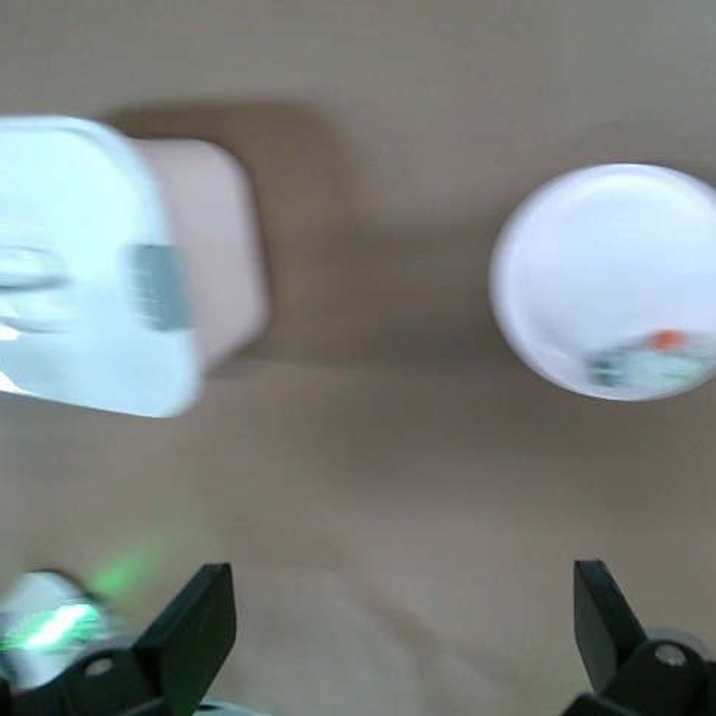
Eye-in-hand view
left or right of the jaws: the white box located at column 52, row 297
For the white box located at column 52, row 297, it's left.

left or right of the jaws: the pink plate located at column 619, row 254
For the pink plate located at column 619, row 254, it's right.

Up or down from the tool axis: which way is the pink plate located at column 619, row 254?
It's up.

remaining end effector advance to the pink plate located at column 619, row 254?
The pink plate located at column 619, row 254: 28.5 centimetres.

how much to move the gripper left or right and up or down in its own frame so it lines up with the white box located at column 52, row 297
It's 30.2 centimetres to the left and 7.5 centimetres up in the gripper's frame.

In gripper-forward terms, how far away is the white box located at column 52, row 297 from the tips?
Roughly 31.4 centimetres ahead of the tips.

